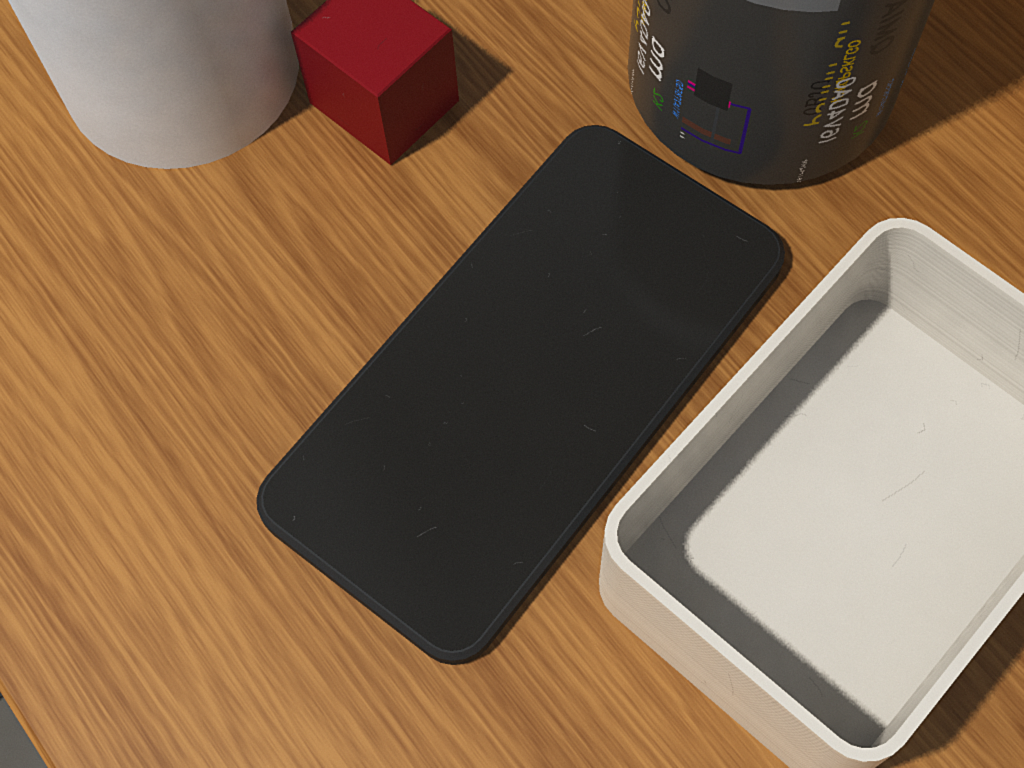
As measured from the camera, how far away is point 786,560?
1.162 ft

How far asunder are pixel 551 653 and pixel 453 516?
0.04 meters

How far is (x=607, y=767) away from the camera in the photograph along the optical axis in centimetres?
33.8

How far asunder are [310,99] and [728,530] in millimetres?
174

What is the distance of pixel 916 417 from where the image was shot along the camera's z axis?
36.9cm

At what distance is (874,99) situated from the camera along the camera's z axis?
0.37 meters

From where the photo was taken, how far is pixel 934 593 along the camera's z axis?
1.148 ft

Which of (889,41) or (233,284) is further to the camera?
(233,284)

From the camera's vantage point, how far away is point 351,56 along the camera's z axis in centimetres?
38.1

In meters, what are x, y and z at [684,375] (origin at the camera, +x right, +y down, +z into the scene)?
(0.045, -0.002, 0.369)

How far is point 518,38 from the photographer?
42.4 cm

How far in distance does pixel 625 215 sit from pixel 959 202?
0.10 m

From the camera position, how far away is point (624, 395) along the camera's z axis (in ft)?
1.21

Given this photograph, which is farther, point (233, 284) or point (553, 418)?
point (233, 284)

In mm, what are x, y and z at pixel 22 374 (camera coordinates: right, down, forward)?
(-133, -3, 383)

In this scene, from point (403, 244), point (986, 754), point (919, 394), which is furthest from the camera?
point (403, 244)

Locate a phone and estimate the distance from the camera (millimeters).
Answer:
(519, 391), 369 millimeters

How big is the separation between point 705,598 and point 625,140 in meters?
0.13
